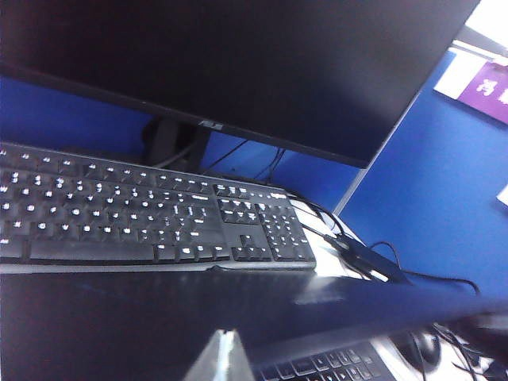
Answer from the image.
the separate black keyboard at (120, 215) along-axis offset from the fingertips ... 254 millimeters
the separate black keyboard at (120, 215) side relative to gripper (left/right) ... Left
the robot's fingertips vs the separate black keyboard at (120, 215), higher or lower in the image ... Lower
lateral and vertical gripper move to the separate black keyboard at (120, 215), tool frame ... 141 millimeters left, then 127 millimeters down
